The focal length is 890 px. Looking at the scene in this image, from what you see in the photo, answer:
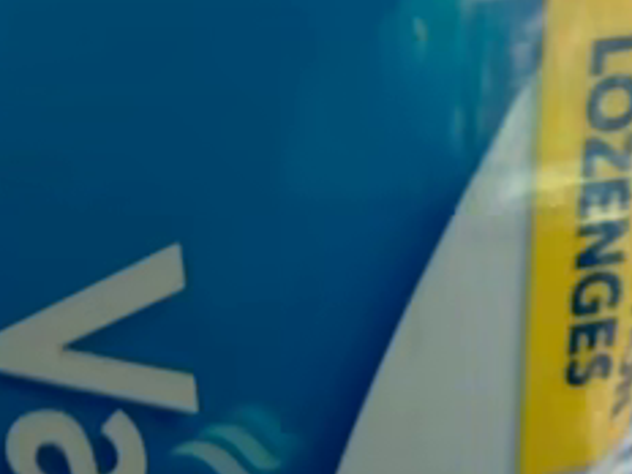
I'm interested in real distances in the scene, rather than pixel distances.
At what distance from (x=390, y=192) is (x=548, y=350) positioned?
15 mm

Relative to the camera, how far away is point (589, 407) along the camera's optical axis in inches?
2.37

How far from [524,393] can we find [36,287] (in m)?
0.030

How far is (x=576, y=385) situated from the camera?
59 millimetres

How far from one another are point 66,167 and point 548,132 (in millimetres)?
25

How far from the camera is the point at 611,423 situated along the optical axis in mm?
62

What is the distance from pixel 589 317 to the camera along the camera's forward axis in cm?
5.7

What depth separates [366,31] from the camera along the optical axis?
4.5 centimetres

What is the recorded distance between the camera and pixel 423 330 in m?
0.054

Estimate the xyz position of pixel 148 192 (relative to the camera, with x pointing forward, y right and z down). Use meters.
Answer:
(0.046, -0.009, -0.002)

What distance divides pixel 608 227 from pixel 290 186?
0.019 meters

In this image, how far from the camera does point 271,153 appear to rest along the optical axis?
0.152ft

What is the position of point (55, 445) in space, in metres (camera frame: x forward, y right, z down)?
(0.052, -0.015, 0.013)

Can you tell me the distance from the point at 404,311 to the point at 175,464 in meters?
0.016

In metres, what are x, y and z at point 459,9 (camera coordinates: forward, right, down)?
(0.046, 0.007, -0.011)

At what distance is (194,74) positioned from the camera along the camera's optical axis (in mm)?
43

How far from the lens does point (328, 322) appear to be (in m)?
0.052
